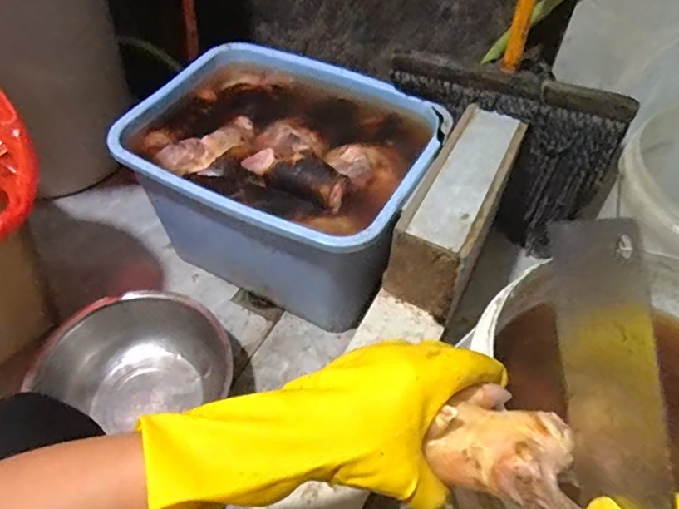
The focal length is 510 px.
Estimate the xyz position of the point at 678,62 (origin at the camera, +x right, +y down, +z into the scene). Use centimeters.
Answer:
(53.2, -30.1, 82.9)

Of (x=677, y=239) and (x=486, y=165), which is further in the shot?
(x=486, y=165)

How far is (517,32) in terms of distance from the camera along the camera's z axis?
779 mm

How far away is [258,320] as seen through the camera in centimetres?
95.9

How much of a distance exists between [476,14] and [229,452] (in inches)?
35.28

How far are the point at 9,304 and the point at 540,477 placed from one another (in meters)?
0.815

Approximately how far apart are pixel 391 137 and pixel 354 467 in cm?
68.6

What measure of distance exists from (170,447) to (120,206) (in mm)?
973

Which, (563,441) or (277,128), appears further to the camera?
(277,128)

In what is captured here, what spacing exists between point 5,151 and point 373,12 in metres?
0.707

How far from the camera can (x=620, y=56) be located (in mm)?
846

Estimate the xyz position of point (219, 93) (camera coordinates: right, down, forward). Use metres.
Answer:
(-0.221, -0.297, 0.941)

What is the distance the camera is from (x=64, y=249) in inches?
42.31

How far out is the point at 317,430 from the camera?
0.299 m

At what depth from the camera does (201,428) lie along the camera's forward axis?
0.980 ft

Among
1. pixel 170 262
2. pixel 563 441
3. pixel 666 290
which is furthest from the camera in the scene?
pixel 170 262

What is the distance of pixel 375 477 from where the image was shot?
29.9 cm

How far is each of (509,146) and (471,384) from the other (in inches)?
20.51

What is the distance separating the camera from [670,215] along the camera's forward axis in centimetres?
64.9

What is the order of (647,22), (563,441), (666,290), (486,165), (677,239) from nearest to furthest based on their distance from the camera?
1. (563,441)
2. (666,290)
3. (677,239)
4. (486,165)
5. (647,22)

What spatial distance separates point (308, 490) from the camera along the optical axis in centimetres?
54.5

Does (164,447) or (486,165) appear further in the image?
(486,165)

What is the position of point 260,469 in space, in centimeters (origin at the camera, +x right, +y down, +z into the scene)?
(-4.4, 12.0, 28.5)
